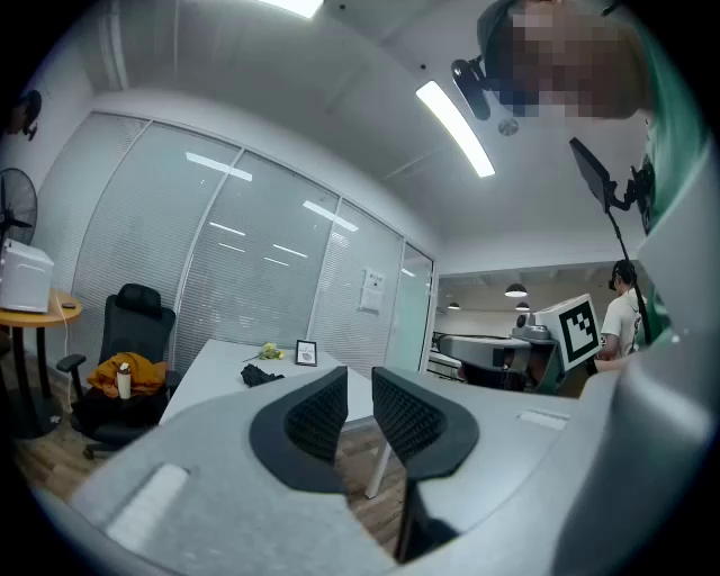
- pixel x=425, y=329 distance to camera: 2.82 m
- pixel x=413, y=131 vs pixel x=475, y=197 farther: pixel x=475, y=197
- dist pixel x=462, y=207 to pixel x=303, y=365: 3.33 m
